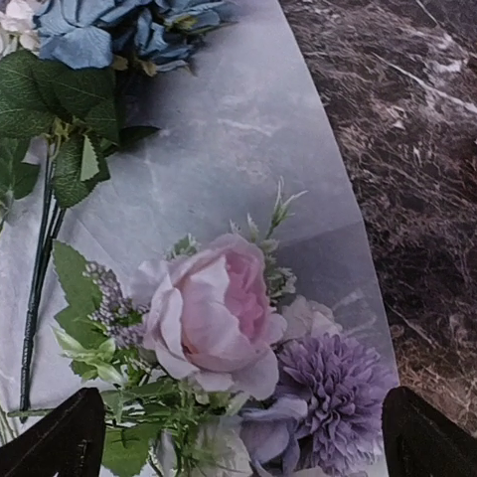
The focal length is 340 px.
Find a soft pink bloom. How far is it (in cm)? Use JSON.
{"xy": [213, 325], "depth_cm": 10.8}
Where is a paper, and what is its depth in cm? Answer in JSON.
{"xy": [243, 123], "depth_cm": 22.0}
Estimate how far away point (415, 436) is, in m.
0.06
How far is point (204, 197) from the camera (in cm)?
21.7
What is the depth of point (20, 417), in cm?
22.5
